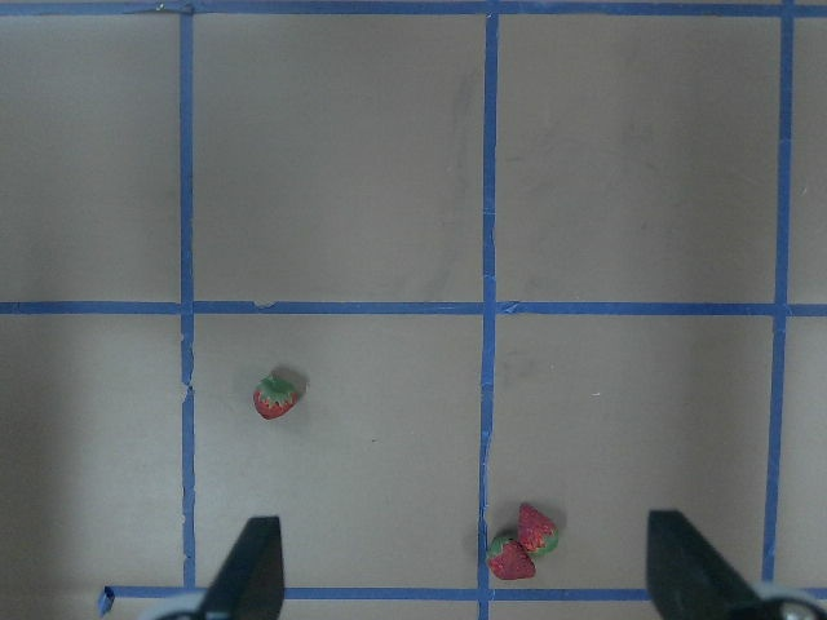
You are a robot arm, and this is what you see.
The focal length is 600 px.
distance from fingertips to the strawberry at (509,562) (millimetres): 345
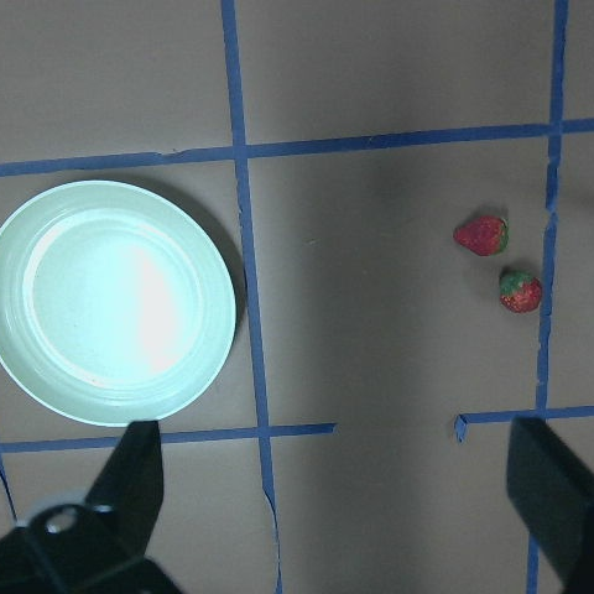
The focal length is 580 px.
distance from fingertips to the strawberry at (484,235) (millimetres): 311
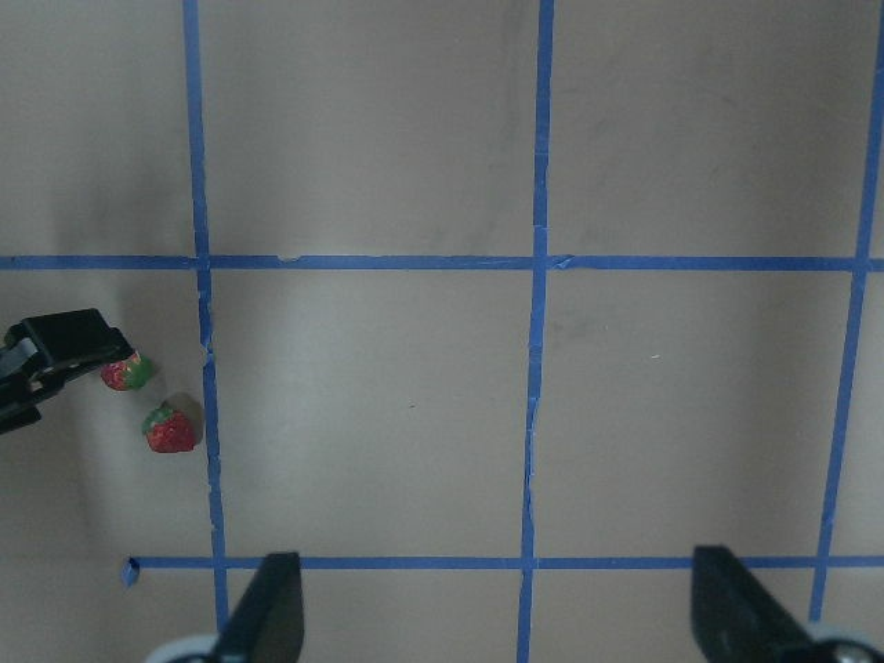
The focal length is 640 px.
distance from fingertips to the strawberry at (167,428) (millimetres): 365
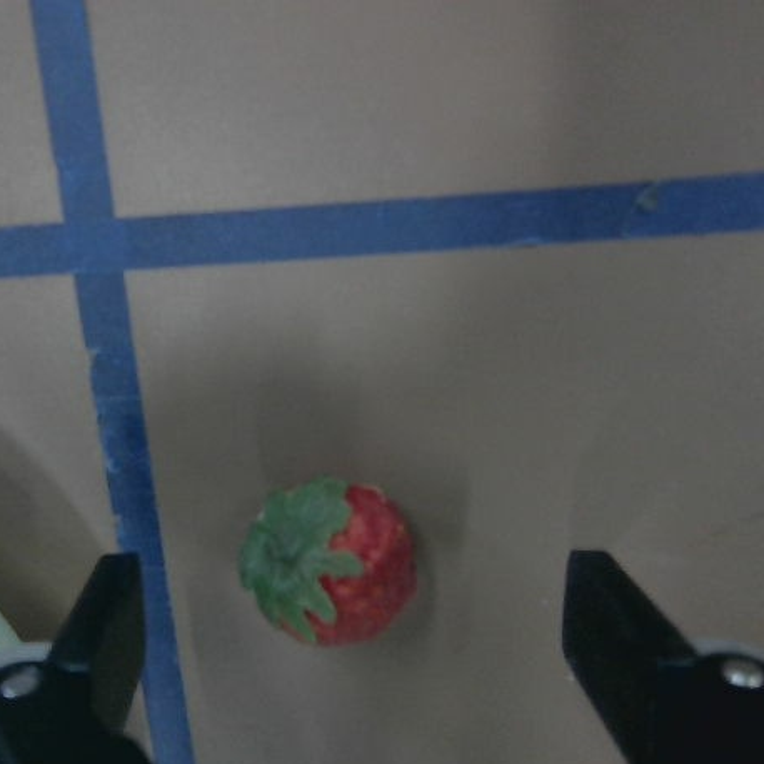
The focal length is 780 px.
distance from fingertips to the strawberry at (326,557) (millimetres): 27
